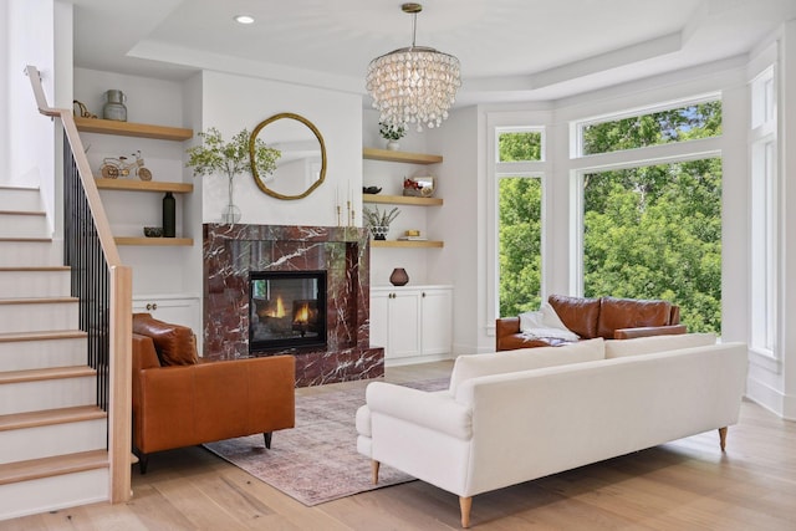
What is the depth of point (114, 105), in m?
6.56
